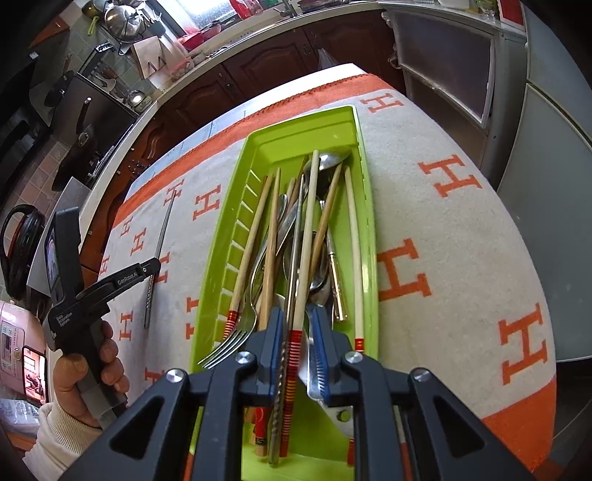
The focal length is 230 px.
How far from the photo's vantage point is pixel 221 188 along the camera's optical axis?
274 mm

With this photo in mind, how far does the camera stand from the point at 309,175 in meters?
0.191

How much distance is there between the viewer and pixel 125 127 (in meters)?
0.702

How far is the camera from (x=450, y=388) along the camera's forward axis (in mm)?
100

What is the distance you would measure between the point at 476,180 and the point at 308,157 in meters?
0.174

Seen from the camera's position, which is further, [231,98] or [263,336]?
[231,98]

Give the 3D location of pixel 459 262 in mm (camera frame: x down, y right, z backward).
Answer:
(5, 116, -131)

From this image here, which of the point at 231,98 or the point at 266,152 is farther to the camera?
the point at 231,98

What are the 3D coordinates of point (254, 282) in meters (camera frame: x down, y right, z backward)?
(0.021, -0.032, -0.168)

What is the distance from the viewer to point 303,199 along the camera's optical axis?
0.185 m

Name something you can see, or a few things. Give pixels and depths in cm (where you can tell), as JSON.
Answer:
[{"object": "red-banded chopstick", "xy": [305, 237], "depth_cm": 15.7}, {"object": "green tray", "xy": [365, 207]}]

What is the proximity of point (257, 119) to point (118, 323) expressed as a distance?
0.405m

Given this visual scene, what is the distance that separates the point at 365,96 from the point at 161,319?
1.288ft

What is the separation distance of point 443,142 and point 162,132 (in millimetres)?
1035

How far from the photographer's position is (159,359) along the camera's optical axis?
202 millimetres

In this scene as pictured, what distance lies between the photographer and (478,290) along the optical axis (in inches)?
4.60

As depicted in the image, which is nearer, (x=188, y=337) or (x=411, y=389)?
(x=411, y=389)

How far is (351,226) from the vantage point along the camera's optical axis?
0.559 feet
